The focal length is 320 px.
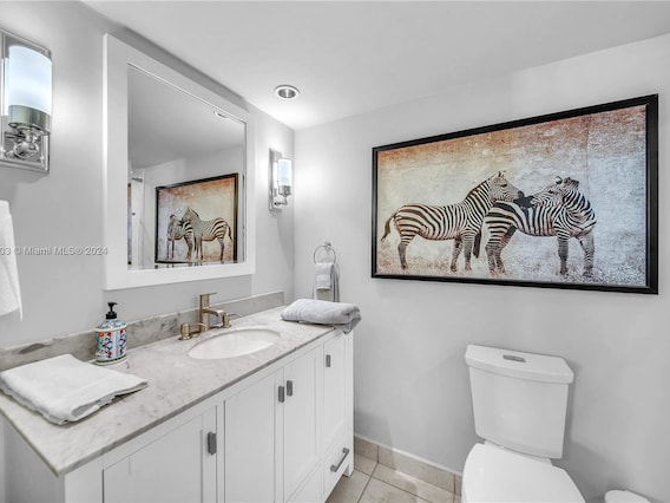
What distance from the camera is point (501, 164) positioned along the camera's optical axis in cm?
162

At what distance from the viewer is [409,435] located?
6.24 feet

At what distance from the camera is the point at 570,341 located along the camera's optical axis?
1505mm

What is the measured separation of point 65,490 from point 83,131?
1.14 metres

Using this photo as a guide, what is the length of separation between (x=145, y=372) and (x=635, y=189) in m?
2.05

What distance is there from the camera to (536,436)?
4.63ft

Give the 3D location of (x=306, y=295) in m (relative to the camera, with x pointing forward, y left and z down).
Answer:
(2.26, 0.20, 0.31)

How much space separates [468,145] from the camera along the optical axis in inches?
67.0

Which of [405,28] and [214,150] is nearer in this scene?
[405,28]

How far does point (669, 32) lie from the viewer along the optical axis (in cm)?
134

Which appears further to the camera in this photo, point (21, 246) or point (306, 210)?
point (306, 210)

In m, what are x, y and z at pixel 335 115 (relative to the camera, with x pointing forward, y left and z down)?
(2.07, 0.00, -0.87)

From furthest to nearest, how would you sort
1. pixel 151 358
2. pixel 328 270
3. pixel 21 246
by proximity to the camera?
pixel 328 270, pixel 151 358, pixel 21 246

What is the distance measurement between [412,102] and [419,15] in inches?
25.7

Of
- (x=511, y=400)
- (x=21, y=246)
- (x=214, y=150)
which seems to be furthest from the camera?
(x=214, y=150)

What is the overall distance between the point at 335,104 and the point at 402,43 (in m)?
0.61

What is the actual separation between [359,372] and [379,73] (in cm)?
173

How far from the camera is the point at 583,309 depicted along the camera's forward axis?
148cm

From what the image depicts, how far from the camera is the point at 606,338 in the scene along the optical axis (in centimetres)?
144

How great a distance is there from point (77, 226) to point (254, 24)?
40.5 inches

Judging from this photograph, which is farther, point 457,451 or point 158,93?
point 457,451

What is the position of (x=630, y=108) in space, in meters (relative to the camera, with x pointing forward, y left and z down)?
(1.38, -1.26, -0.61)

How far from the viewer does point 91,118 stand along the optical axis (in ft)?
3.99
